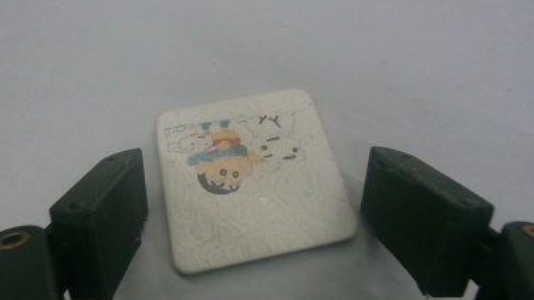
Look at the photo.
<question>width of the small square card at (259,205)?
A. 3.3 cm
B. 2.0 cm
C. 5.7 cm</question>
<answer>C. 5.7 cm</answer>
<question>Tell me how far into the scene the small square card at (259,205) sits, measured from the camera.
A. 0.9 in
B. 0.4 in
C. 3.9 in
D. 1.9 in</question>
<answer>C. 3.9 in</answer>
